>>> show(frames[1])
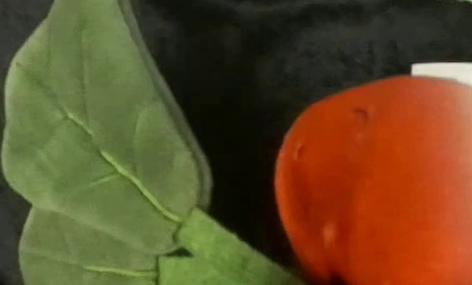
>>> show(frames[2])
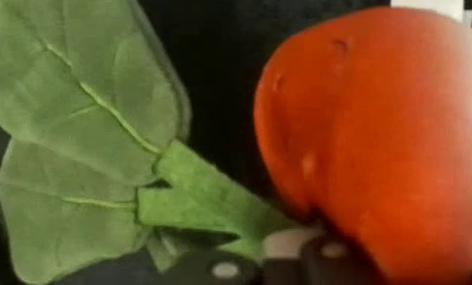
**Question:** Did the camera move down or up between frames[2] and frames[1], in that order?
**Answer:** up

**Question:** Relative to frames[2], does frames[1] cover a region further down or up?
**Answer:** up

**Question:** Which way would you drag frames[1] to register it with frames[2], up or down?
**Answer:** up

